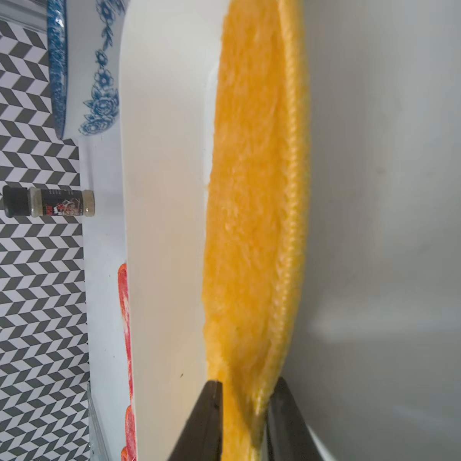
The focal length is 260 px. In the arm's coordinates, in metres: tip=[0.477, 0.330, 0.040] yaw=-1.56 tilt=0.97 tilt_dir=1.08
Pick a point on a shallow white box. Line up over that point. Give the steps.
Shallow white box: pixel (166, 200)
Going straight down, the gripper lands at: (226, 386)
Gap right in the image: about -0.042 m
Gap up in the image: about 0.066 m
Image right, in the arm's axes = (cos(yaw), sin(yaw)) = (cos(-1.56), sin(-1.56)) = (0.011, -1.000)
Image up, in the arm's axes = (-sin(yaw), cos(yaw)) = (1.000, 0.011)
Move = gap right * image right + gap up * image up = -0.042 * (0.011, -1.000) + 0.066 * (1.000, 0.011) = (0.066, 0.043) m
New position = tip + move = (0.477, 0.330) + (0.066, 0.043) = (0.543, 0.373) m
Distance to move = sqrt(0.066^2 + 0.043^2) = 0.079 m
Lined up before the move (within 0.02 m)? 0.079 >= 0.02, so no
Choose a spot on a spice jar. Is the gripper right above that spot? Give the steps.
Spice jar: pixel (48, 202)
Going straight down, the gripper lands at: (226, 386)
Gap right in the image: about -0.361 m
Gap up in the image: about 0.083 m
Image right, in the arm's axes = (cos(yaw), sin(yaw)) = (cos(-1.56), sin(-1.56)) = (0.011, -1.000)
Image up, in the arm's axes = (-sin(yaw), cos(yaw)) = (1.000, 0.011)
Move = gap right * image right + gap up * image up = -0.361 * (0.011, -1.000) + 0.083 * (1.000, 0.011) = (0.079, 0.362) m
New position = tip + move = (0.477, 0.330) + (0.079, 0.362) = (0.556, 0.692) m
Distance to move = sqrt(0.079^2 + 0.362^2) = 0.371 m
Lined up (within 0.02 m)? 0.371 >= 0.02, so no
